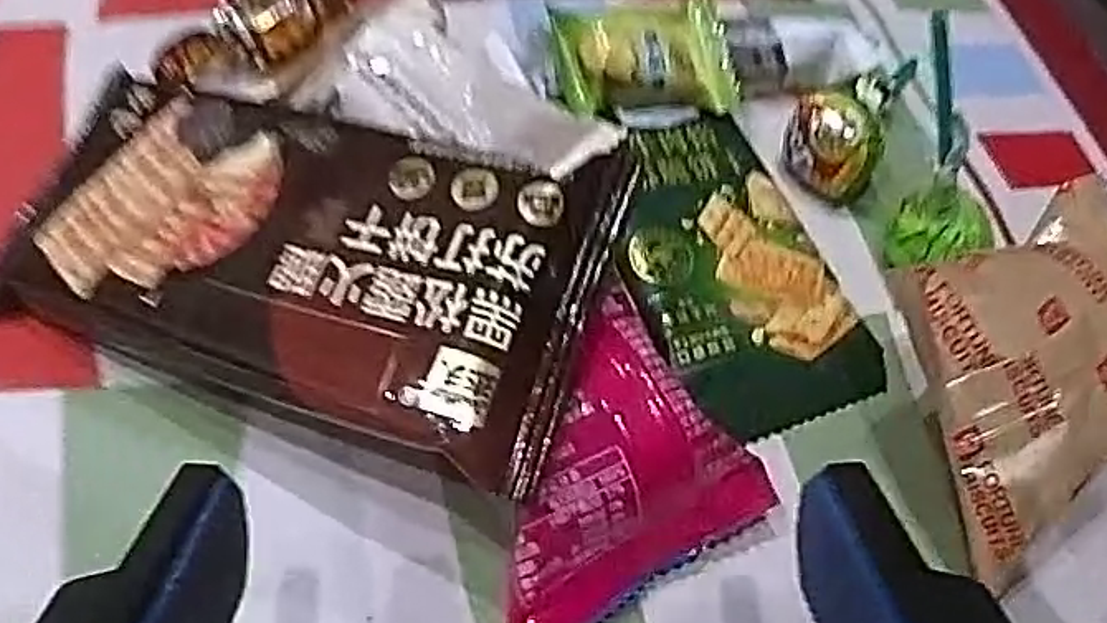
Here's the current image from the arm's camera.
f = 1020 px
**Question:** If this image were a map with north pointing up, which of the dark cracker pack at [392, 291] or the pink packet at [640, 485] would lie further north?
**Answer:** The dark cracker pack

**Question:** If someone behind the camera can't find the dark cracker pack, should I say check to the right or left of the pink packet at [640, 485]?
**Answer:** Left

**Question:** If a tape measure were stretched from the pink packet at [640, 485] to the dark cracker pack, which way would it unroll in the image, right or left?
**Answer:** Left

